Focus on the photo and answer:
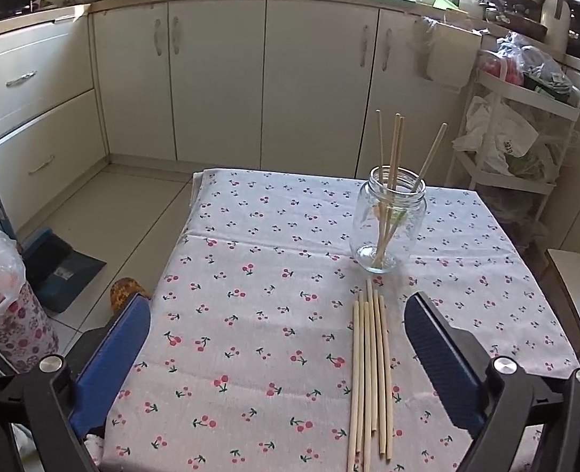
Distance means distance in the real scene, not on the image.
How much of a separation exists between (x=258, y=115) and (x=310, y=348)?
3.305 ft

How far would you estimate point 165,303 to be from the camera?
336 mm

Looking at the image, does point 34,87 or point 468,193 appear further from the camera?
point 34,87

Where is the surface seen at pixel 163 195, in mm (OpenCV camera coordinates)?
(-506, -157, 1248)

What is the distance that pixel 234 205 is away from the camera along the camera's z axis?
49.3 cm

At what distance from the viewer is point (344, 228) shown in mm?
475

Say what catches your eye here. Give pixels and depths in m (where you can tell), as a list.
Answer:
- cherry-print tablecloth (251, 338): 0.317 m
- clear glass jar (390, 225)
- dustpan (64, 269): 0.830 m

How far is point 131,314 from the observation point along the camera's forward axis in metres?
0.098

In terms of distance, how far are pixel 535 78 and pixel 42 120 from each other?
5.385ft

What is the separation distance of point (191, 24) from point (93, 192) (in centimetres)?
80.0

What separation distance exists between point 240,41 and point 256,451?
1.133 metres

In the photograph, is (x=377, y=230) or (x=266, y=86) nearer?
(x=377, y=230)

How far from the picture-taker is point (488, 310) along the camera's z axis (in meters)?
0.357

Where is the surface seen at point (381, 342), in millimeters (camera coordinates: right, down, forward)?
(95, 112, 322)

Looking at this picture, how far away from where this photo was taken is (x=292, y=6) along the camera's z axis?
0.875 meters

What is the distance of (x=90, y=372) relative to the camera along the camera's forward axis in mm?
69

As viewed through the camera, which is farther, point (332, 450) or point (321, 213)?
point (321, 213)

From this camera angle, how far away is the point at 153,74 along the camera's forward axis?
108.4 centimetres
